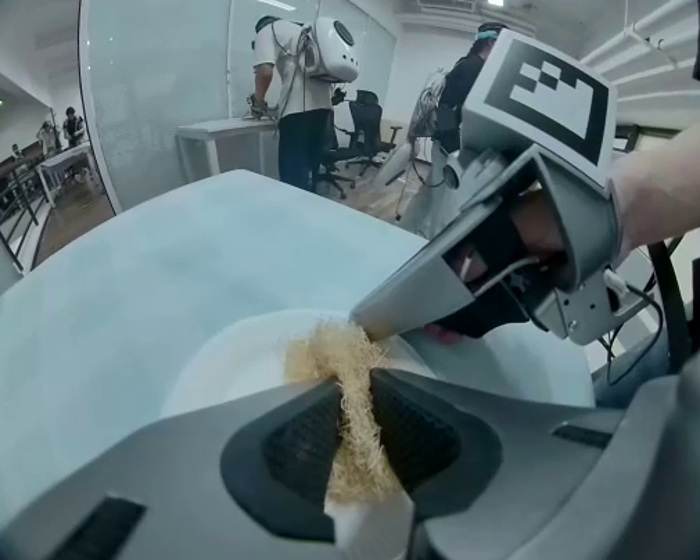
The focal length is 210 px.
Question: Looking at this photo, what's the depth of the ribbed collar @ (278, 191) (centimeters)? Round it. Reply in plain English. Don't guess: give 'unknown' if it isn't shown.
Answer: unknown

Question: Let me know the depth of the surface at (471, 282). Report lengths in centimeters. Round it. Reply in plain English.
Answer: Looks like 9 cm.

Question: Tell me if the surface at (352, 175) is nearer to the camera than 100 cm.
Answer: Nope

